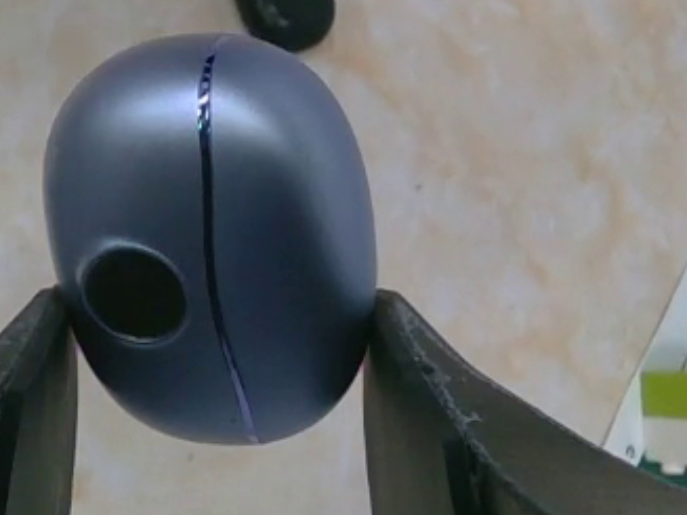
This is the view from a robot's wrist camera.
Operator: Report the depth value at point x=55, y=38. (in millimetres)
Robot: 329
Operator: Which would the camera see as farther away: point x=528, y=333 or point x=301, y=410?
Robot: point x=528, y=333
Operator: distance from camera to point x=263, y=513 (millimetres)?
Robot: 346
Operator: am i right that point x=206, y=469 is further from camera than point x=261, y=387
True or false?
Robot: true
Operator: how far away is point x=125, y=9 from the camera in this shot
(in millimetres)
Robot: 341
Operator: Checking: how far is point x=301, y=410 from point x=206, y=469 (millimetres)?
Robot: 217
Operator: Checking: how far is point x=528, y=333 from point x=125, y=9 (millimetres)?
Robot: 217
